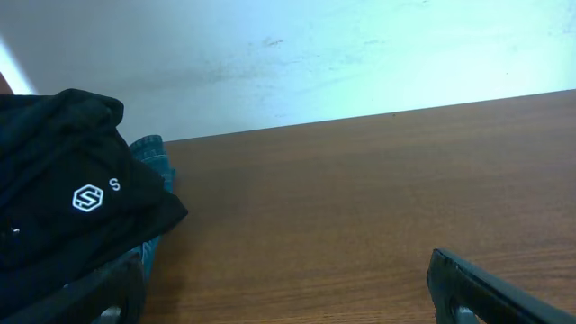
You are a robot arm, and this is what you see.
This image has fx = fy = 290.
Relative to the gripper, is the black garment at column 88, row 205 on the left? (yes/no)
yes
I'd like the distance from the camera to the black garment at column 88, row 205. [centimeters] Number only.
24.8
